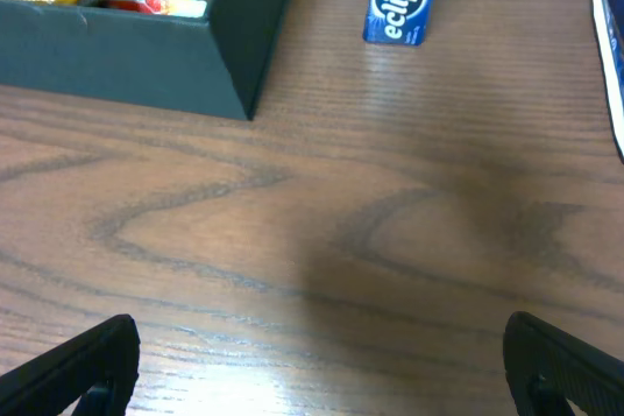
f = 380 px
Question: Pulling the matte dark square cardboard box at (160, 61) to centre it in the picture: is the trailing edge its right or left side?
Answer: Left.

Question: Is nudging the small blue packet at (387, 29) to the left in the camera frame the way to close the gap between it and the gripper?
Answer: Yes.

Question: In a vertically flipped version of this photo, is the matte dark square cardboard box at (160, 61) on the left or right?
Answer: Left.

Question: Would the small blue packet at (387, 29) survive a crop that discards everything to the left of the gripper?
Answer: Yes.

